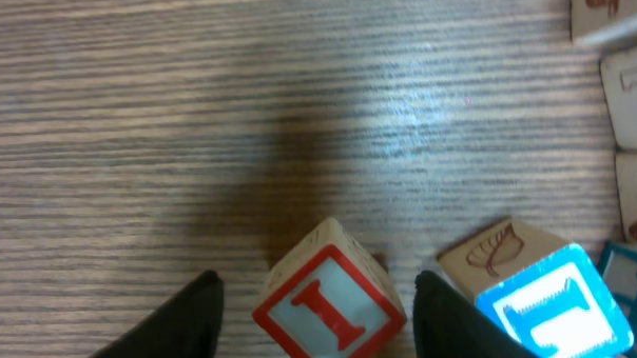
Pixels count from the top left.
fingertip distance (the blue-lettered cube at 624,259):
9.5 cm
